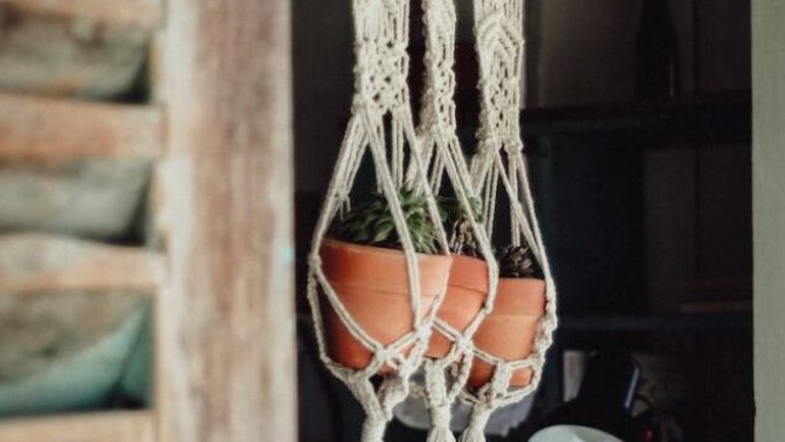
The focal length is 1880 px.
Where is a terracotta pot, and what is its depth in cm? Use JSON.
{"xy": [375, 295], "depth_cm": 165.9}
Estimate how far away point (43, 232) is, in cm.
120.4
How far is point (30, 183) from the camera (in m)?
1.20
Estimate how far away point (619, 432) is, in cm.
225.5
